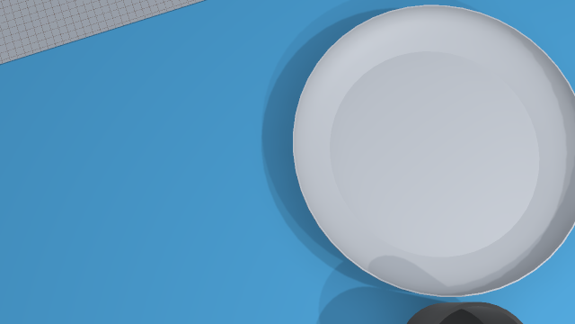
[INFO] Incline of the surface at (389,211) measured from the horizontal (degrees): 0
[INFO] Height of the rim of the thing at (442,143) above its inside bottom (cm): 2.4
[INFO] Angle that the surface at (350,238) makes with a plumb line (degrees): 66
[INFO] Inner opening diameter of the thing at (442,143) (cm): 24.4
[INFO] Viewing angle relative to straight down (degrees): 13
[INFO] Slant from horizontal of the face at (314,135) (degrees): 23
